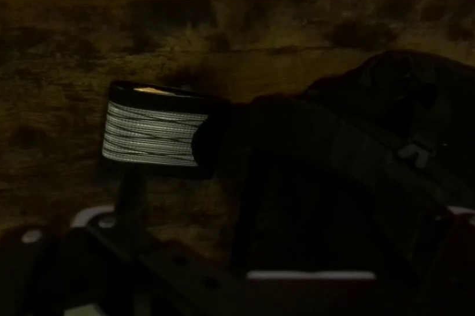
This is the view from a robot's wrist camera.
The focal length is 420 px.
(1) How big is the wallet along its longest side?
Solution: Approx. 117 millimeters
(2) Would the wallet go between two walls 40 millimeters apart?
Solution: No
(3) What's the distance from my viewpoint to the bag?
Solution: Approx. 333 millimeters
